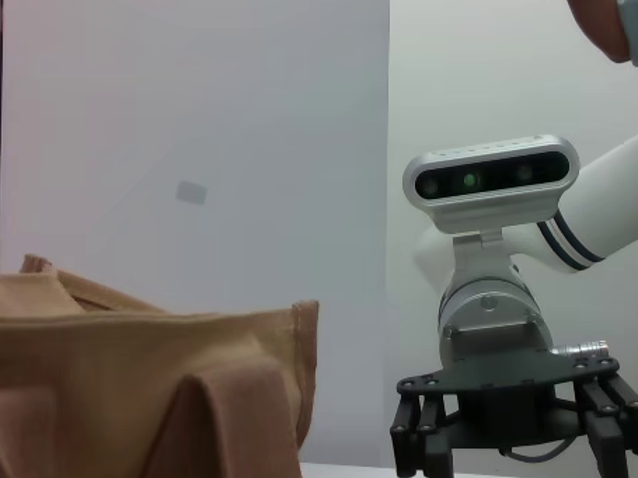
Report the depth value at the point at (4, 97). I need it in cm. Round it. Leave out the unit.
92
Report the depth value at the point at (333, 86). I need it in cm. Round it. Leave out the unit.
88
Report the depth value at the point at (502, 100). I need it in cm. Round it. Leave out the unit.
180
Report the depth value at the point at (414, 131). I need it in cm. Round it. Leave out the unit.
183
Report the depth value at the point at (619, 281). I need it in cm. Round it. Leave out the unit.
181
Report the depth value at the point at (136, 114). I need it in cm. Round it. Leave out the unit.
91
